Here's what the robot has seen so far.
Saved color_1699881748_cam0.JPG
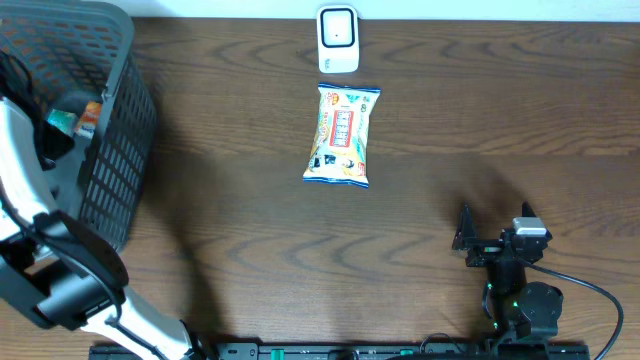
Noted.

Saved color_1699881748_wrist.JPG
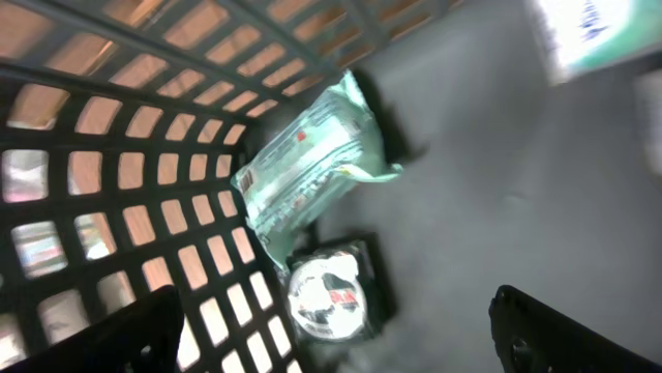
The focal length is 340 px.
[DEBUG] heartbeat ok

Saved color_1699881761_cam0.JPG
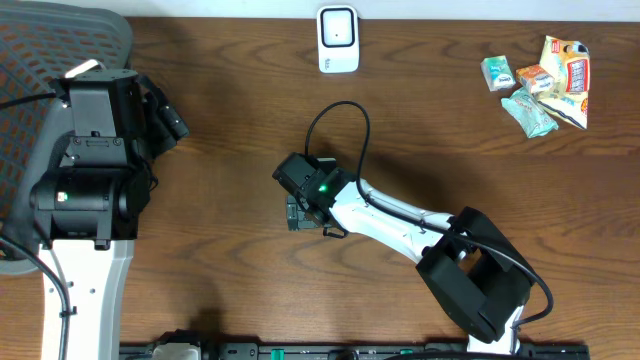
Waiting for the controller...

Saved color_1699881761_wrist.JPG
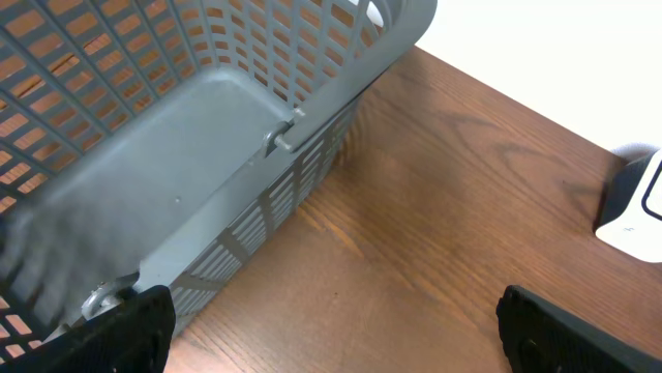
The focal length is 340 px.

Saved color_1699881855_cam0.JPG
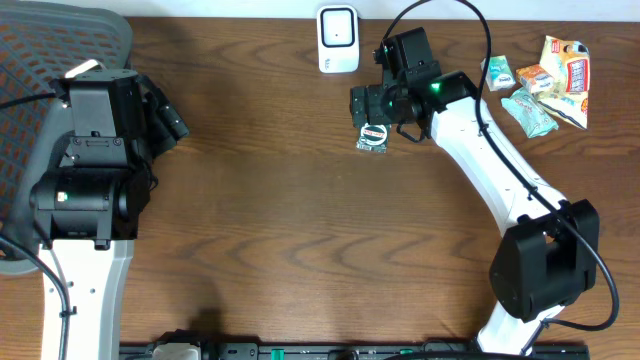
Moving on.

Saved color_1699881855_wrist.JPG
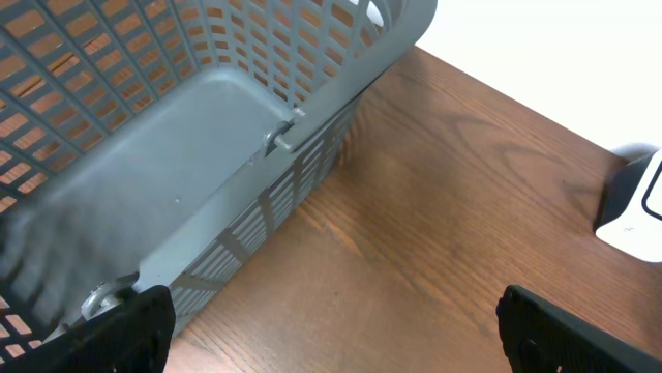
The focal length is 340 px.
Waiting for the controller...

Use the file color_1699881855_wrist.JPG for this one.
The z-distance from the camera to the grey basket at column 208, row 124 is 44.5 centimeters.
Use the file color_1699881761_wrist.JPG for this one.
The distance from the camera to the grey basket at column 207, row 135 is 45.6 centimeters.
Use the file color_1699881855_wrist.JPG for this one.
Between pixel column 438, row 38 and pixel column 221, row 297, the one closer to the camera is pixel column 221, row 297.
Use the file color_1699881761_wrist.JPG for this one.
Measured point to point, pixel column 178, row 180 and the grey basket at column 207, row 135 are 7.3 centimeters apart.
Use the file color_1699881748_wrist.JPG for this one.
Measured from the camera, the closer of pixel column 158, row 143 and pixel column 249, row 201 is pixel column 158, row 143.
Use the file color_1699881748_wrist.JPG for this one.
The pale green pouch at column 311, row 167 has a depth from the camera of 20.1 centimeters.
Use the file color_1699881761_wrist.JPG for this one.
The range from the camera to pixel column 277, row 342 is 37.7 centimeters.
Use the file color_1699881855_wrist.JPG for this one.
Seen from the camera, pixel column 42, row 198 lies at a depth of 38.0 centimeters.
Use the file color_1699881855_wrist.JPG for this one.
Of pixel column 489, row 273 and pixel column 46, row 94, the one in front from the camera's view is pixel column 46, row 94.
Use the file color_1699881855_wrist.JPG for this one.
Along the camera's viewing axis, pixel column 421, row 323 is 39.9 centimeters out.
